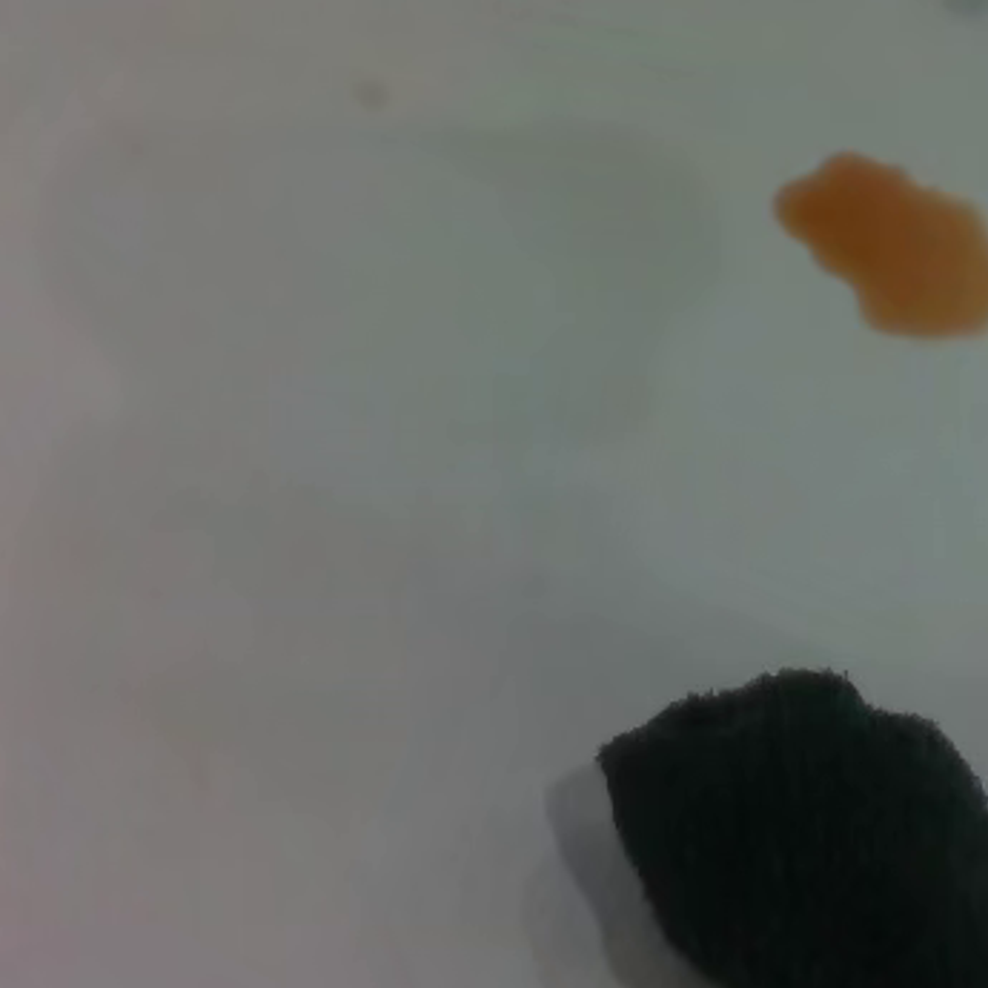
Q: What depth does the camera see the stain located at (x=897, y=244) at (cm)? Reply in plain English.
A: The distance from the camera to the stain located at (x=897, y=244) is 29.5 centimetres.
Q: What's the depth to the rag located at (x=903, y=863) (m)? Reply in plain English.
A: Seen from the camera, the rag located at (x=903, y=863) lies at a depth of 0.202 metres.
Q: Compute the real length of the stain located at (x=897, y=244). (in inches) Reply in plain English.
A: The estimated length of the stain located at (x=897, y=244) is 1.6 inches.
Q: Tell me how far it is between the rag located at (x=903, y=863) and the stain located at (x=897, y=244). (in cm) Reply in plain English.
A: The estimated distance from the stain located at (x=897, y=244) to the rag located at (x=903, y=863) is 12.1 centimetres.
